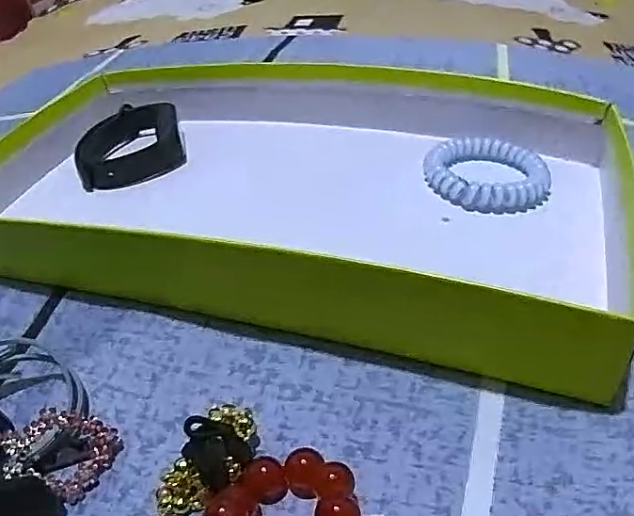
Estimate the camera's range to the point at [278, 384]. (in inches) Use a full sentence.
The estimated depth of the point at [278, 384] from the camera is 6.3in.
What depth does the camera see the point at [266, 232] at, in inches? Use a full sentence.
From where the picture was taken, the point at [266, 232] is about 8.6in away.
Find the distance between the point at [451, 43] and the camera. (in inches) Use a full sentence.
Along the camera's viewing axis, the point at [451, 43] is 15.3in out.
How much distance separates the camera from the point at [497, 360], in inches? Use a full sentence.
As far as I can tell, the point at [497, 360] is 5.9in from the camera.
